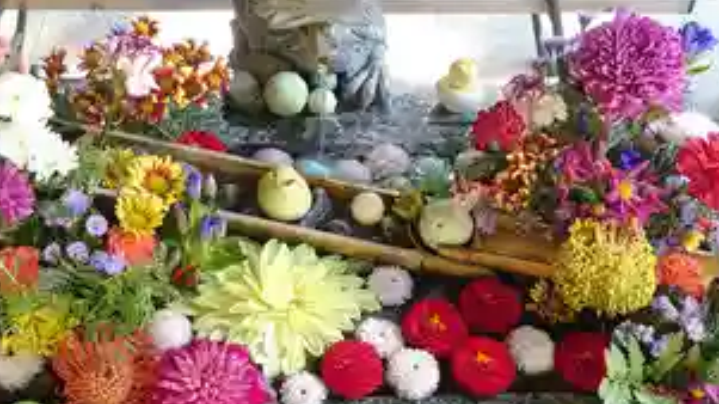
Query: Distance of the green chrysanthemum at column 283, row 304 from the lens, in metres? Answer in a sentence.
Result: That's 1.49m.
Query: Distance of point column 316, row 197 from the lens, in metres? Answer in a sentence.
Result: That's 1.62m.
Query: Distance of point column 283, row 65 from the lens, in metres? Answer in a sentence.
Result: That's 1.84m.
